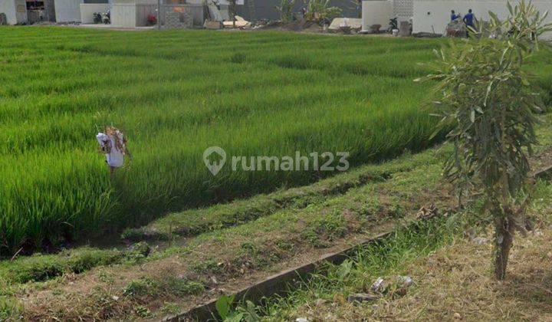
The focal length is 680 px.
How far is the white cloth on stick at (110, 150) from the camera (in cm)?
432.8
